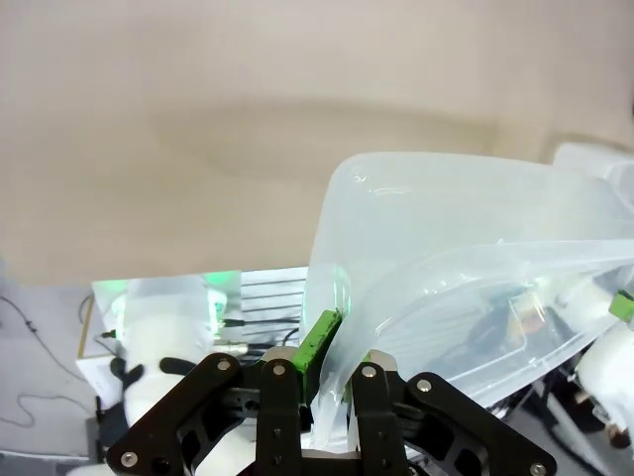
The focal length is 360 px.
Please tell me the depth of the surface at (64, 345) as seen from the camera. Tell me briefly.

Approximately 56 inches.

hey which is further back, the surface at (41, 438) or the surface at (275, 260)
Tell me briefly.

Looks like the surface at (41, 438).

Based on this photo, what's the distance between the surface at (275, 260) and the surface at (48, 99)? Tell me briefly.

roughly 11 inches

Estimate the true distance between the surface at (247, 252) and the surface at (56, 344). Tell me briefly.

Roughly 65 inches in a straight line.

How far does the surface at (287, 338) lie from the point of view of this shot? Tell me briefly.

The camera is 26 inches from the surface at (287, 338).

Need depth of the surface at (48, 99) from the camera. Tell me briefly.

Close to 9 inches.

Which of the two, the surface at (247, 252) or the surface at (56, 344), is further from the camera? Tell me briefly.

The surface at (56, 344) is more distant.

